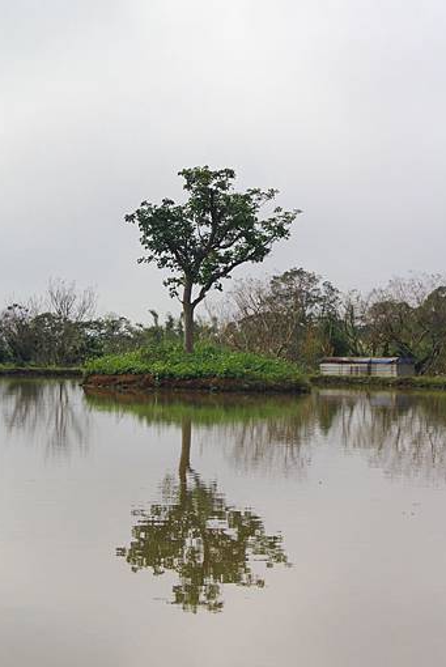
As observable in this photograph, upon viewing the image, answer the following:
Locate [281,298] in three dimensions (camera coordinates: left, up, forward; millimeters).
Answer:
(-2534, 1492, 36614)

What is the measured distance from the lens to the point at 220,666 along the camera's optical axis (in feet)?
11.1

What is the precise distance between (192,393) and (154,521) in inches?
639

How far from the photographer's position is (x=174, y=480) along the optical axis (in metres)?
7.85

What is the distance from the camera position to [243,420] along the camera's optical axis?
563 inches

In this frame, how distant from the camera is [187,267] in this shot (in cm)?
2485

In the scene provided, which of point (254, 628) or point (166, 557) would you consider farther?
point (166, 557)

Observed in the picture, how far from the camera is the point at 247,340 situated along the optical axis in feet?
117

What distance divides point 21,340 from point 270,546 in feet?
111

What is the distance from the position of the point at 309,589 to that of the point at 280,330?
1232 inches

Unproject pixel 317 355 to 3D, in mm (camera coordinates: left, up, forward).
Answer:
(-3795, -870, 34271)

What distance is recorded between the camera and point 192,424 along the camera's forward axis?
44.3ft

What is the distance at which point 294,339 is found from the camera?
1389 inches

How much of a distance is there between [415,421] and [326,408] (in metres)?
3.18

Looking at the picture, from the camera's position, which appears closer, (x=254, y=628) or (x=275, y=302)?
(x=254, y=628)

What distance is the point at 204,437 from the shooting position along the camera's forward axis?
11.6 m

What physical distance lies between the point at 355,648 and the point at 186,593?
1.01 m

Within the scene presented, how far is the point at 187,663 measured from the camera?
3.39 m

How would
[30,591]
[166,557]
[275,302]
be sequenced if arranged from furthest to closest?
[275,302]
[166,557]
[30,591]

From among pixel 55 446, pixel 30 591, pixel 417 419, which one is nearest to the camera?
pixel 30 591

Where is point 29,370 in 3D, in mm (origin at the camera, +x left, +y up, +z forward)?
(7784, -1499, 34374)

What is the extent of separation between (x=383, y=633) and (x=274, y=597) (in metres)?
0.65
